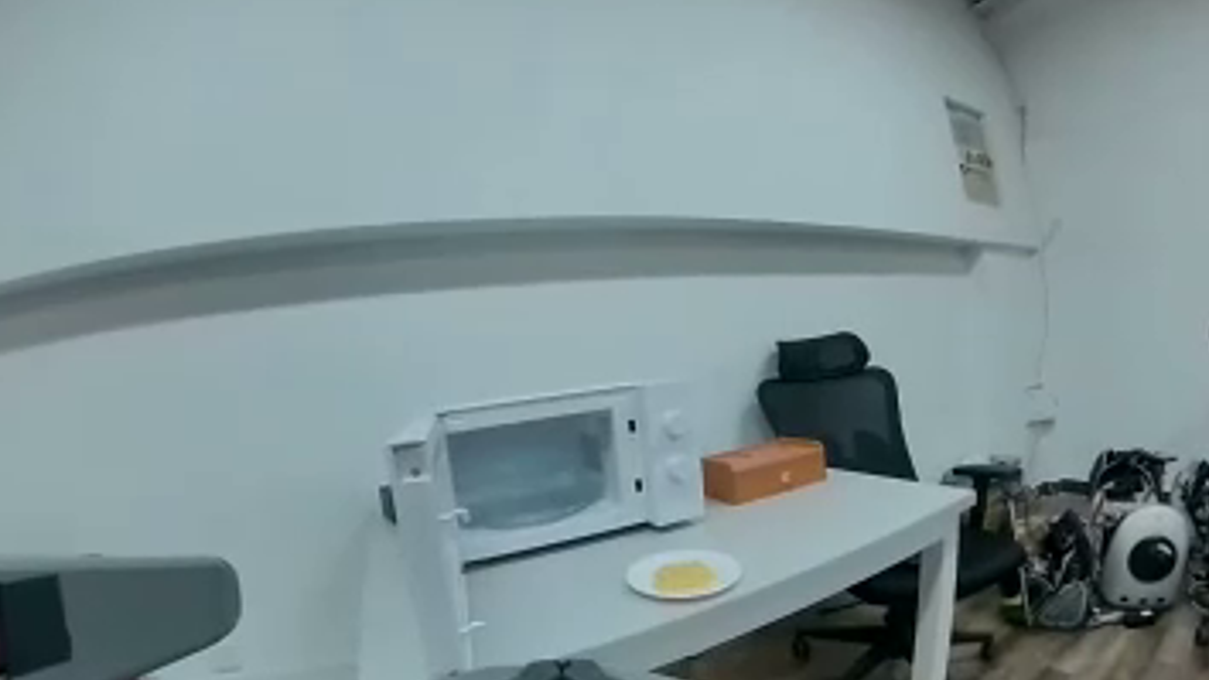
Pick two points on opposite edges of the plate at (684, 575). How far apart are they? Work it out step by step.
Real span: about 15.1 cm
Opposite edges: (626, 575), (739, 575)
Apparent span = 739 - 626 = 113 px
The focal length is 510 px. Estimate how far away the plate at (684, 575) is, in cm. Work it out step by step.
Distance from the camera = focal length * real span / apparent span = 510 * 15.1 / 113 = 68.2 cm
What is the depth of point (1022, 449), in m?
2.410
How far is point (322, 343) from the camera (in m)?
1.338
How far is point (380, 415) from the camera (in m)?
1.394
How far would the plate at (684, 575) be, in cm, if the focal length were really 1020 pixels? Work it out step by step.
Distance from the camera = focal length * real span / apparent span = 1020 * 15.1 / 113 = 136.3 cm
